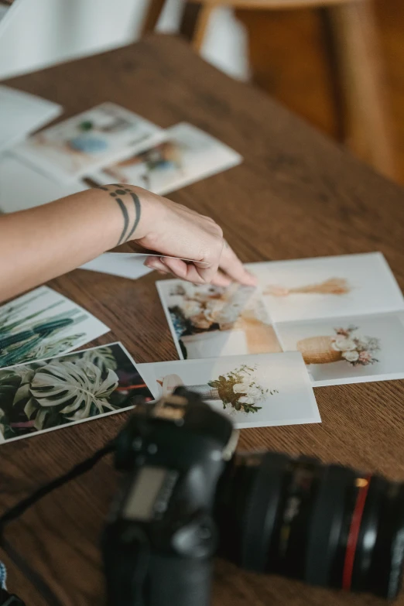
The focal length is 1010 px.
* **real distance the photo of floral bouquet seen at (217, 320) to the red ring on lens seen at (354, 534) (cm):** 28.7
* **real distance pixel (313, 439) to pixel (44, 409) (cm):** 21.5
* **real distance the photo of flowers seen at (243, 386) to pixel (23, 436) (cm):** 18.2
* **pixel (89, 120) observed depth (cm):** 115.6
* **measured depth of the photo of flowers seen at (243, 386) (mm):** 829
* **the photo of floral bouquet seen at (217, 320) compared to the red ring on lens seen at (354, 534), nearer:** red ring on lens
